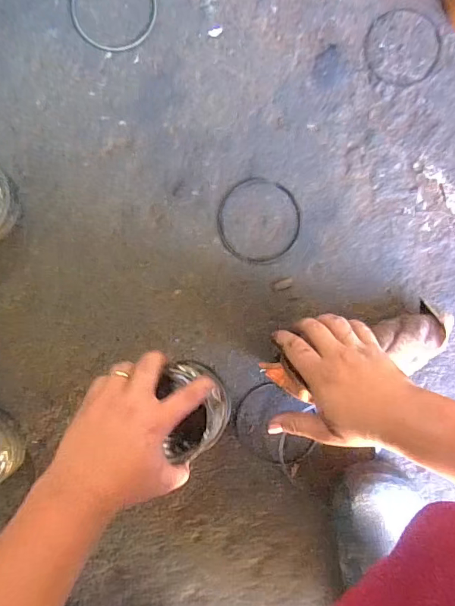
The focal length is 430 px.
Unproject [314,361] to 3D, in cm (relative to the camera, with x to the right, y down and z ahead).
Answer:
(8.2, 5.6, 39.3)

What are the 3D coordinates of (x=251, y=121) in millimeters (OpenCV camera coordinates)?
(30, -211, 519)

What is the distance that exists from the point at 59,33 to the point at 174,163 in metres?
0.20

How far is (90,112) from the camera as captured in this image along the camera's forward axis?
1.747 feet

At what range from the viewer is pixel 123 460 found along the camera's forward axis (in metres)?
0.35

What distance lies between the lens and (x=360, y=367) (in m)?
0.38

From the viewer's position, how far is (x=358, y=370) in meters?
0.38

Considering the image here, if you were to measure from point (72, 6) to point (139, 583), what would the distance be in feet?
2.27

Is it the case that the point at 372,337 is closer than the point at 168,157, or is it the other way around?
the point at 372,337

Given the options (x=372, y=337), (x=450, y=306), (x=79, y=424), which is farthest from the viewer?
(x=450, y=306)

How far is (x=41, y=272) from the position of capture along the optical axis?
53.4 cm

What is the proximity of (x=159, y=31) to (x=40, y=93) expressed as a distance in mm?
156

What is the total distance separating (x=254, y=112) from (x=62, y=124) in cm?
22.6

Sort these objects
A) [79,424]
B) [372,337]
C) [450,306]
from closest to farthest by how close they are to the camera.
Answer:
[79,424], [372,337], [450,306]

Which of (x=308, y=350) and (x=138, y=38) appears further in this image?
(x=138, y=38)

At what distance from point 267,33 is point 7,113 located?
1.046 ft

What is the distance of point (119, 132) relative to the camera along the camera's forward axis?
53.0 centimetres

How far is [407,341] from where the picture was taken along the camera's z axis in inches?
17.39

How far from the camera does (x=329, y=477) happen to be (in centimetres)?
47.8

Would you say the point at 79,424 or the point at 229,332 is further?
the point at 229,332

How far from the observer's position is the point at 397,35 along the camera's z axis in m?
0.51

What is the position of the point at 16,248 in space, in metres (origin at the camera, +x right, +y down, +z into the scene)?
(-0.249, -0.062, 0.534)

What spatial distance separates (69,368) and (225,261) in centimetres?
22.7
